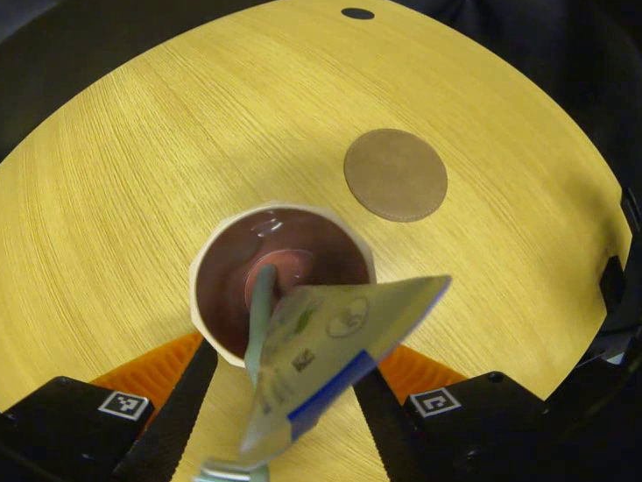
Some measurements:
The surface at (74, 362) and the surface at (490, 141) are 20 in apart.
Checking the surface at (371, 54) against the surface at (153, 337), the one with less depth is the surface at (153, 337).
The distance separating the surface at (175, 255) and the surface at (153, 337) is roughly 3 in.
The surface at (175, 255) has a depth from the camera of 8 in.
